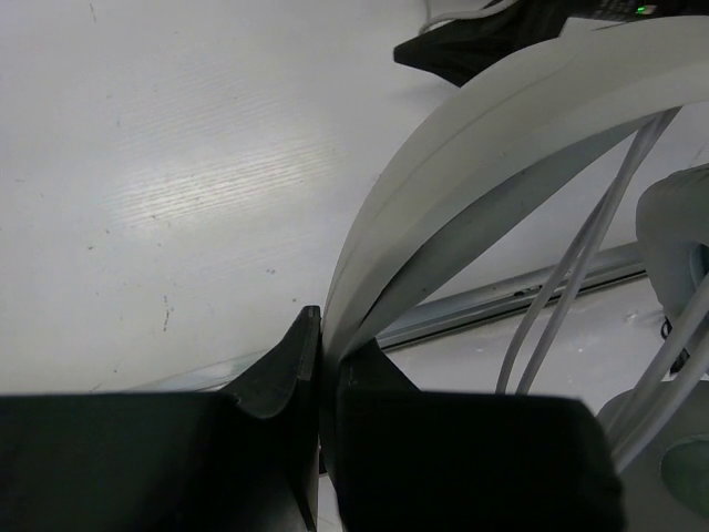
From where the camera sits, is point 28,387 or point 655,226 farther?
point 28,387

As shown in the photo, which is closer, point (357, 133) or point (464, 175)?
point (464, 175)

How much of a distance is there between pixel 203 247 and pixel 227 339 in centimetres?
10.5

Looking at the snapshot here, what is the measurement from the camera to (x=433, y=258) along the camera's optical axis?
0.096m

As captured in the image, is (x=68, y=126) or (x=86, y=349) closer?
(x=68, y=126)

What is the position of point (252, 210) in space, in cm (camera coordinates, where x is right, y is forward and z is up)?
(-10.7, 45.6, 6.3)

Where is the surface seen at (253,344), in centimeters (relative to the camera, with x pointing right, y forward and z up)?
(-11.3, 48.6, -8.2)

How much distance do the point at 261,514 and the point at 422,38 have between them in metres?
0.289

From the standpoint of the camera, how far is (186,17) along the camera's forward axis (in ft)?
1.367

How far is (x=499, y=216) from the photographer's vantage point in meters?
0.095

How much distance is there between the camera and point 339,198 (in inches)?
18.09

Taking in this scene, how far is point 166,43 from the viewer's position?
0.420 m

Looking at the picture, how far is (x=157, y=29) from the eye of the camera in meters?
0.417

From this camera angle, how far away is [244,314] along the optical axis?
47.8 cm

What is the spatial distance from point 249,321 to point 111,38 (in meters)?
0.312

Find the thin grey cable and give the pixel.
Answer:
(581, 267)

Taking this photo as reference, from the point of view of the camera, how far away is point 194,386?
494 mm

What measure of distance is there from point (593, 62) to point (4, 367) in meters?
0.598
